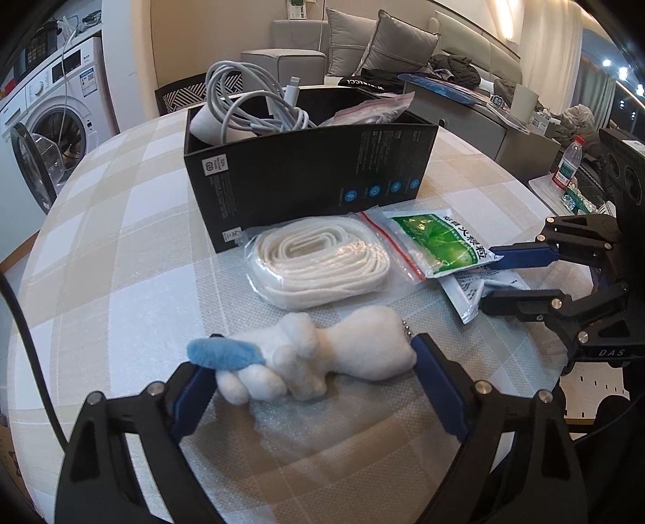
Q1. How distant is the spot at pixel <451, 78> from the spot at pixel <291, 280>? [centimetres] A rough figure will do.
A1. 156 cm

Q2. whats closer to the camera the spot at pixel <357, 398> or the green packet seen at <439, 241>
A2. The spot at pixel <357, 398>

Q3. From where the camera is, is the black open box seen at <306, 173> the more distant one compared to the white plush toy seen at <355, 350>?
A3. Yes

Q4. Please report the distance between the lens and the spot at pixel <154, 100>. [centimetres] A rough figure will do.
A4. 84 cm

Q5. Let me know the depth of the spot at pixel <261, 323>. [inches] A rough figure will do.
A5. 5 in

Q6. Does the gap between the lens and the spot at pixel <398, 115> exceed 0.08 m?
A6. Yes

